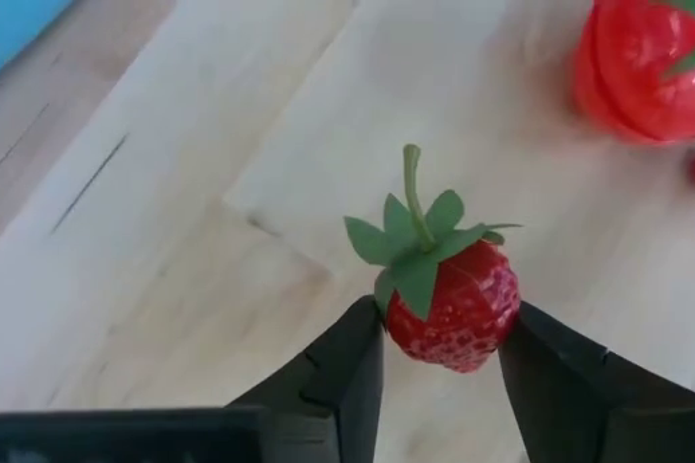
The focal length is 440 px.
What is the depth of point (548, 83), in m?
0.158
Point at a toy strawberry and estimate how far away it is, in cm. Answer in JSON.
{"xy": [675, 55], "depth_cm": 11.5}
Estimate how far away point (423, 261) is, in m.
0.092
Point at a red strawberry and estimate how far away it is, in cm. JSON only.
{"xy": [446, 281], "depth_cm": 8.7}
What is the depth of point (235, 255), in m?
0.139
